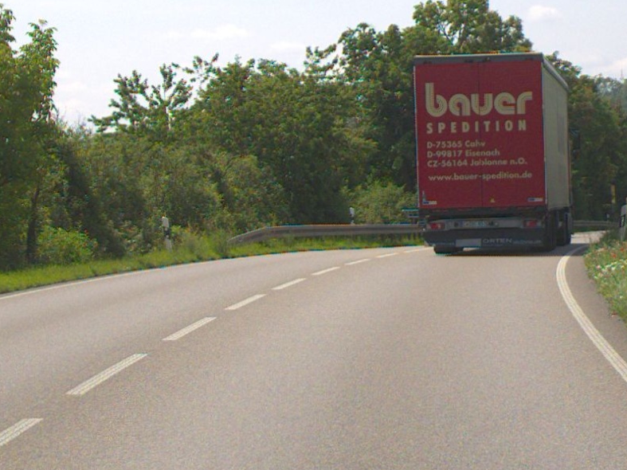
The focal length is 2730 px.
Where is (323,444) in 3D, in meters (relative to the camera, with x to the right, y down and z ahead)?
(0.06, 1.15, 15.12)

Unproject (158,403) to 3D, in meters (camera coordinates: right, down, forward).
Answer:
(-1.00, 1.08, 17.68)

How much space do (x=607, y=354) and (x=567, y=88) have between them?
100ft

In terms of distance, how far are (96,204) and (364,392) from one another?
44.9 meters

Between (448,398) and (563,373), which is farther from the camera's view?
(563,373)

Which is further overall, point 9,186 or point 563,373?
point 9,186

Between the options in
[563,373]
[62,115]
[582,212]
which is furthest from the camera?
[582,212]

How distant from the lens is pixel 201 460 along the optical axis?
14199mm

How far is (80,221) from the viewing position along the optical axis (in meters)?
61.5

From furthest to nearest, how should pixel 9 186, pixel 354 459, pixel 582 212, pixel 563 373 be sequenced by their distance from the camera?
pixel 582 212, pixel 9 186, pixel 563 373, pixel 354 459

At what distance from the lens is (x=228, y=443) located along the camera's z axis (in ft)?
49.4

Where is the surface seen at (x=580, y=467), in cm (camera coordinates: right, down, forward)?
(136, 118, 1392)

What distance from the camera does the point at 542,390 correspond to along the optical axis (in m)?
18.7

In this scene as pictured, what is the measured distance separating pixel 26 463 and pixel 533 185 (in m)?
39.2

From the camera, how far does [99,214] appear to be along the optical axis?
209ft

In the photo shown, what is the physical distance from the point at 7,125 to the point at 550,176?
10525 mm

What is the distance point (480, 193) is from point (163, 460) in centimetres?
3911

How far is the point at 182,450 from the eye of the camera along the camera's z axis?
48.3 ft

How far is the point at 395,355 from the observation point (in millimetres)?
22075

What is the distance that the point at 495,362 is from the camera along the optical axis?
21.3 m

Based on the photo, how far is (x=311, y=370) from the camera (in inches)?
816

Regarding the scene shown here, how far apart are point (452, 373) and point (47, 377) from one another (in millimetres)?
2982
